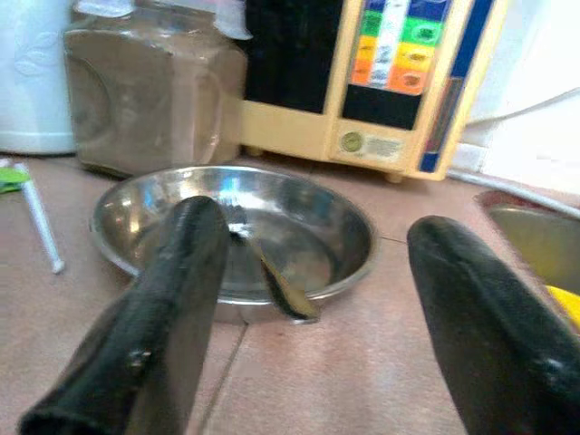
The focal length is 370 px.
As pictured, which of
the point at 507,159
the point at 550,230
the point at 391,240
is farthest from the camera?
the point at 507,159

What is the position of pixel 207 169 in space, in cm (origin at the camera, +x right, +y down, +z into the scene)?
(-6.2, -3.4, 26.7)

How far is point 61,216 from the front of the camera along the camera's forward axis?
23.7 cm

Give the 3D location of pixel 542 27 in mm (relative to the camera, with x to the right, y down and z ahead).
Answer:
(295, -223, 426)

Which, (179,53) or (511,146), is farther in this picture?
(511,146)

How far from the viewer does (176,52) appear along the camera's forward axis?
0.794ft

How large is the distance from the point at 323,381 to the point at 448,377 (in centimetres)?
8.9

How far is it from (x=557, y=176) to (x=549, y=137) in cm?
5.7

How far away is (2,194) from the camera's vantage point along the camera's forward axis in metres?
0.245

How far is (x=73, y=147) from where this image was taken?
0.312m

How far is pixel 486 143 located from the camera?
1.599ft

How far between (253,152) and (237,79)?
0.294 feet

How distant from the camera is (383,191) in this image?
1.210ft

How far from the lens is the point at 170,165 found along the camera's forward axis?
0.274 metres

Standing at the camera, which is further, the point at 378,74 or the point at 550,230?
the point at 550,230

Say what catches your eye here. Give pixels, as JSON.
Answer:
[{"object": "fork", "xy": [269, 275]}]

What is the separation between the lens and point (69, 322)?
0.165 metres

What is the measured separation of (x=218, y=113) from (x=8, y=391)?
0.715 ft
